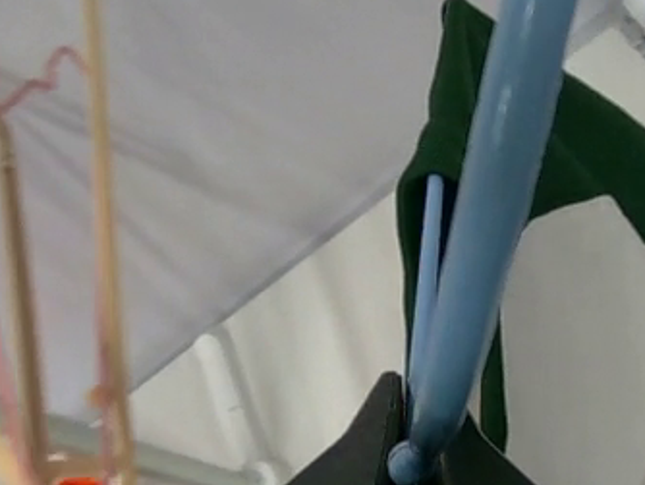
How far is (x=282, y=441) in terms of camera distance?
701 mm

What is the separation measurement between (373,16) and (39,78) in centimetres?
25.4

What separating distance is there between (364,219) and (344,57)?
169 millimetres

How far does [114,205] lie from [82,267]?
0.079 meters

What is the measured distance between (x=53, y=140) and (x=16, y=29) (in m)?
0.095

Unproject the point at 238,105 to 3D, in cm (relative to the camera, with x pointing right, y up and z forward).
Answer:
(-6.7, 11.1, 64.5)

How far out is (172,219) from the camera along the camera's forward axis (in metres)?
0.712

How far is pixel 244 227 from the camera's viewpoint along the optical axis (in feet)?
2.443

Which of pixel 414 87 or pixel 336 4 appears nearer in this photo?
pixel 336 4

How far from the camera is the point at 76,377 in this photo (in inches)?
32.67

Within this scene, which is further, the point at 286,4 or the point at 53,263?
the point at 53,263

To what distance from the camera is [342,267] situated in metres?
0.737

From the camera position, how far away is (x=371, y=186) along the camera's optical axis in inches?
29.69

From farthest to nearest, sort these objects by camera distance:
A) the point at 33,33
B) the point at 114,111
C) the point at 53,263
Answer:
1. the point at 53,263
2. the point at 114,111
3. the point at 33,33

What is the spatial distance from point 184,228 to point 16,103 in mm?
187

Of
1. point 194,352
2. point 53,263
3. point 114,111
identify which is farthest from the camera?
point 194,352

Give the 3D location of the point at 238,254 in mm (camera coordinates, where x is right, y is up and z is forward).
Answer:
(-81, -13, 769)

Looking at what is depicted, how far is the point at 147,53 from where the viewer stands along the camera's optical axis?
0.590 m

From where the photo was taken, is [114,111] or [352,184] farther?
[352,184]

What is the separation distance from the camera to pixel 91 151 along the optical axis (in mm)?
636

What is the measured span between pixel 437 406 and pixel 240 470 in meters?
0.614

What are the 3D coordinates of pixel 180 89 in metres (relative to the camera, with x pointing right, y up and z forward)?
(-0.108, 0.118, 0.620)

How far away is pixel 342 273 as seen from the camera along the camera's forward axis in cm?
73.4
